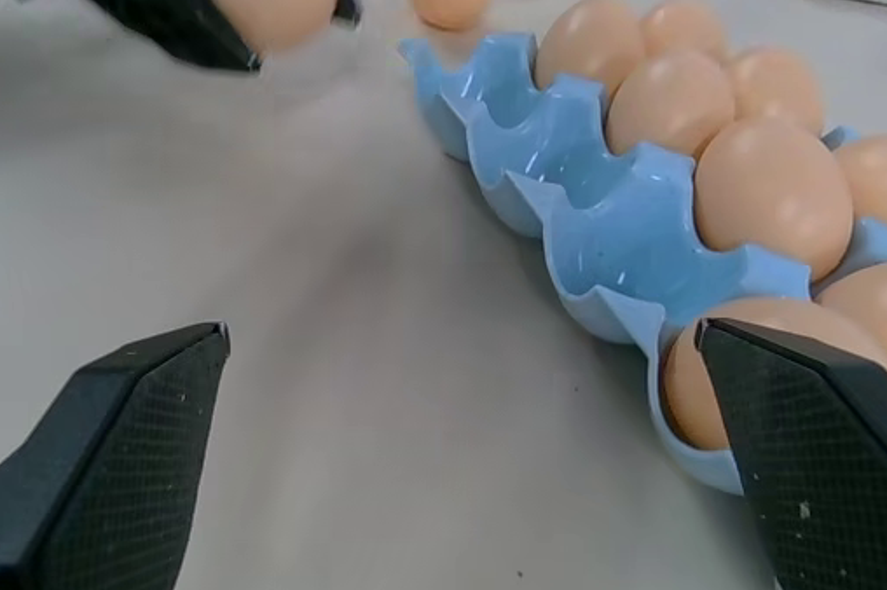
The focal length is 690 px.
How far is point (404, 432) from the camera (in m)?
0.168
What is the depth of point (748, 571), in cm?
15.6
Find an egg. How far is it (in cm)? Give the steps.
Pixel: (769, 184)
Edge pixels: (696, 168), (852, 215)
Size in the image = √((852 - 696)² + (215 - 168)²) = 163 px
True size ≈ 4.4 cm
Distance = focal length × true size / size in the image = 690 × 4.4 / 163 = 18.6 cm
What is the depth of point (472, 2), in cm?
32.1
